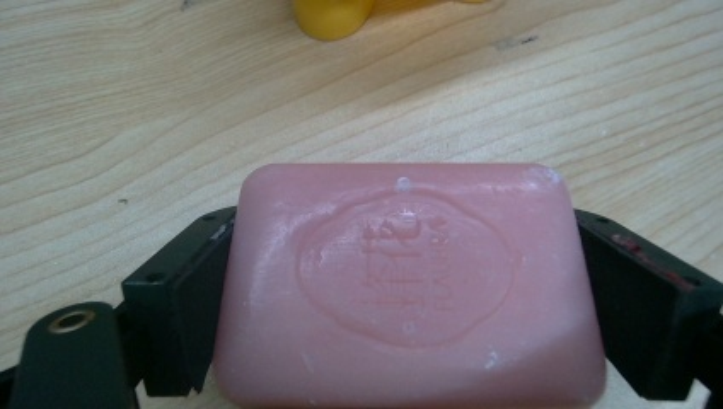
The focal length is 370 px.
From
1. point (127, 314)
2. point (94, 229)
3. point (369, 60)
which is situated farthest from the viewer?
point (369, 60)

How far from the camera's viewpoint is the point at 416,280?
7.2 centimetres

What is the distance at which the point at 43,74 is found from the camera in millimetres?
135

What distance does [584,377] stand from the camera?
0.223 ft

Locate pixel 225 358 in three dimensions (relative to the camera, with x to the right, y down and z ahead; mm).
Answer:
(-25, 29, 70)

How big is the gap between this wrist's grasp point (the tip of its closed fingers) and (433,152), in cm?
2.9

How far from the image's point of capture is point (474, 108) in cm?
12.9

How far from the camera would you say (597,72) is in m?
0.14

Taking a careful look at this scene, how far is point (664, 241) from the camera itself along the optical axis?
11.1 cm

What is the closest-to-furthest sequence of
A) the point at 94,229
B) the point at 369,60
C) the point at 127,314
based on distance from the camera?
the point at 127,314
the point at 94,229
the point at 369,60

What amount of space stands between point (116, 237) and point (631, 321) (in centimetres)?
13.2

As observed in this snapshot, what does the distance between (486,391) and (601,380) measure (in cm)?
2.3

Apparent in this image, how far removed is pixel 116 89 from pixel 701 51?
0.717ft

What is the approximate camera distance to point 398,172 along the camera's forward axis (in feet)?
0.26

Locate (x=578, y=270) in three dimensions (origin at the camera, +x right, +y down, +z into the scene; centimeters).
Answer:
(4.5, 1.4, 7.5)

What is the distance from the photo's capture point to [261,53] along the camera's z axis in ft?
0.46

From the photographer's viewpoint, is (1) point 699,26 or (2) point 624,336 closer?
(2) point 624,336

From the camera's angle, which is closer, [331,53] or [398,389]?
[398,389]

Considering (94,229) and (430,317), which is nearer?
(430,317)

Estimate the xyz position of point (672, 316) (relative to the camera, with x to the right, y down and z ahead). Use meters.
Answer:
(0.053, 0.019, 0.061)

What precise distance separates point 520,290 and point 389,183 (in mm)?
33

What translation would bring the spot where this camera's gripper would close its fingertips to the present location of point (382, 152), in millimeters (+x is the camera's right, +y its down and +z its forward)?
(-3, -24, 10)

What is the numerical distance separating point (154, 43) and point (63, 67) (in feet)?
0.11

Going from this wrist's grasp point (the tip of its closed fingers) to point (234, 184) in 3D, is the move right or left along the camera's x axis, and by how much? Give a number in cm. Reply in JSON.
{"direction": "left", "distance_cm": 5.1}

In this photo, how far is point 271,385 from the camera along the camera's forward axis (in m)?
0.07

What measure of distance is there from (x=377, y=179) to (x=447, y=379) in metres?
0.04

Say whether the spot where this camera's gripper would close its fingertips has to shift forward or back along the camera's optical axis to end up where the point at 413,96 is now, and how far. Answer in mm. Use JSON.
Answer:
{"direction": "forward", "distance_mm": 19}
